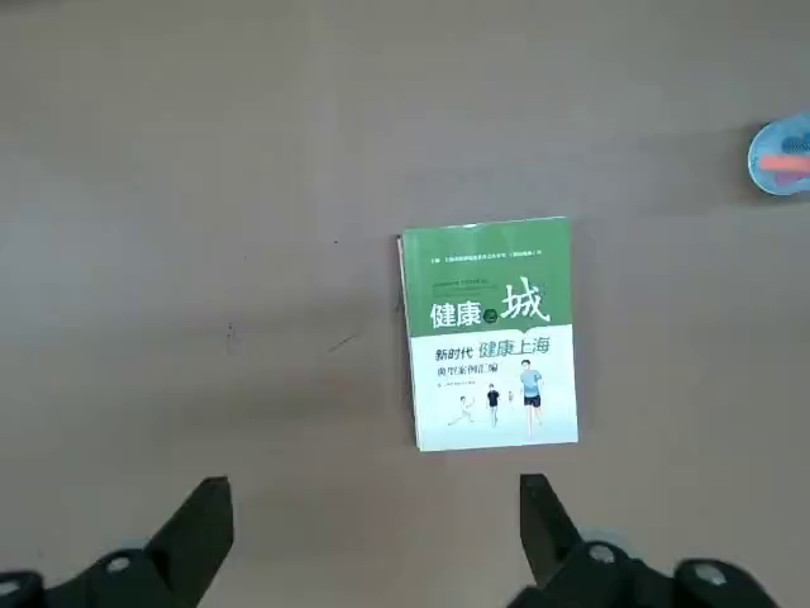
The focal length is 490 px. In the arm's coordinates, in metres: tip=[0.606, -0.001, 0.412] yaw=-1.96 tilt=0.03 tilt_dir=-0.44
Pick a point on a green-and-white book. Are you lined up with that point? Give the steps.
Green-and-white book: at (490, 336)
Where the gripper would land: (400, 323)
Gap right in the image: about 0.096 m
Gap up in the image: about -0.010 m
Image right, in the arm's axes = (cos(yaw), sin(yaw)) = (cos(-1.96), sin(-1.96)) = (-0.379, -0.925)
Image up, in the arm's axes = (-sin(yaw), cos(yaw)) = (0.925, -0.379)
Move = gap right * image right + gap up * image up = 0.096 * (-0.379, -0.925) + (-0.010) * (0.925, -0.379) = (-0.046, -0.085) m
Goal = tip + move = (0.606, -0.001) + (-0.046, -0.085) = (0.560, -0.086) m
Length of the move = sqrt((-0.046)^2 + (-0.085)^2) = 0.097 m
Lined up (within 0.02 m)? 0.097 >= 0.02, so no
